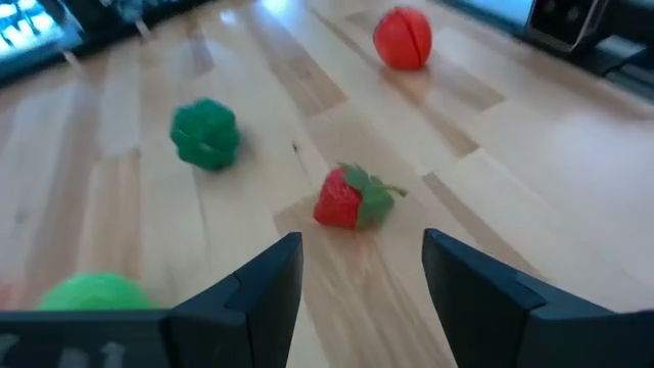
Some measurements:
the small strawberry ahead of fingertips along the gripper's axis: 6.4 centimetres.
